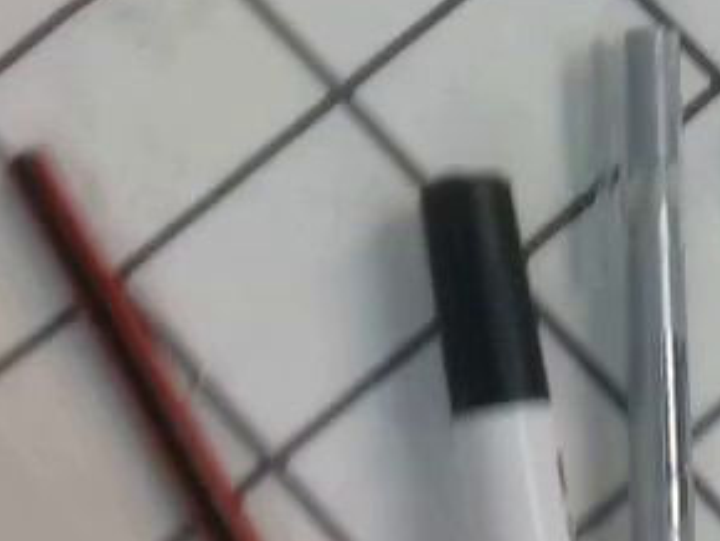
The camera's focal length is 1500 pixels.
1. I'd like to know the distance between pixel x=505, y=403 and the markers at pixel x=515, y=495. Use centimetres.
The direct distance between pixel x=505, y=403 and the markers at pixel x=515, y=495 works out to 1.3 centimetres.
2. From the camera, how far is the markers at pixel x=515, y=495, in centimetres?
From the viewpoint of this photo, the markers at pixel x=515, y=495 are 22.2 centimetres away.
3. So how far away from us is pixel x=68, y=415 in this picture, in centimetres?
Looking through the camera, pixel x=68, y=415 is about 24.3 centimetres away.
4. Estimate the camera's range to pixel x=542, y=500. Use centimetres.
The distance from the camera to pixel x=542, y=500 comes out to 22.2 centimetres.
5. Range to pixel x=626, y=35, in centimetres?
The z-distance from the camera to pixel x=626, y=35 is 23.5 centimetres.
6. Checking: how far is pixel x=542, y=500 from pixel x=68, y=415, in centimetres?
The distance from pixel x=542, y=500 to pixel x=68, y=415 is 7.6 centimetres.
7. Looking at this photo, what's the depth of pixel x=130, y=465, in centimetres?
The depth at pixel x=130, y=465 is 24.2 centimetres.
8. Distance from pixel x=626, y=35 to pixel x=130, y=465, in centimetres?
Taking depth into account, pixel x=130, y=465 and pixel x=626, y=35 are 10.3 centimetres apart.
